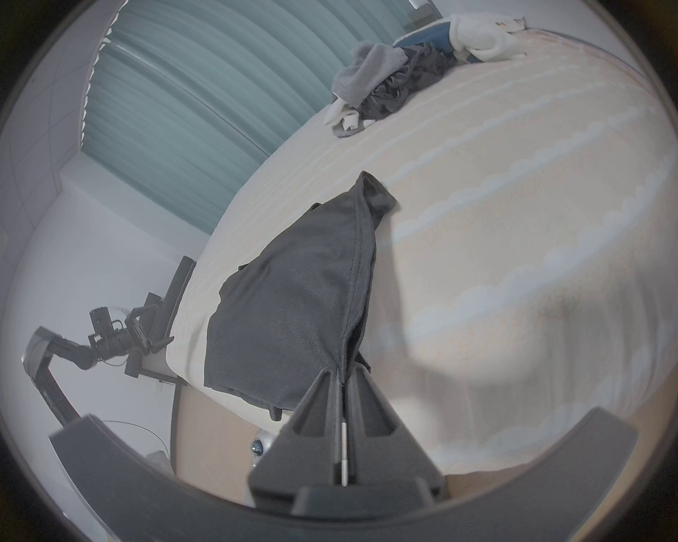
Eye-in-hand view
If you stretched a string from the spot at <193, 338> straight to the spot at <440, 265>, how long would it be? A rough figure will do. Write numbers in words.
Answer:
Sixty-one centimetres.
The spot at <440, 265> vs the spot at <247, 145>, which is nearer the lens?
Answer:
The spot at <440, 265>.
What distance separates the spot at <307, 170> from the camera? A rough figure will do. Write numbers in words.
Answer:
Thirty-eight centimetres.
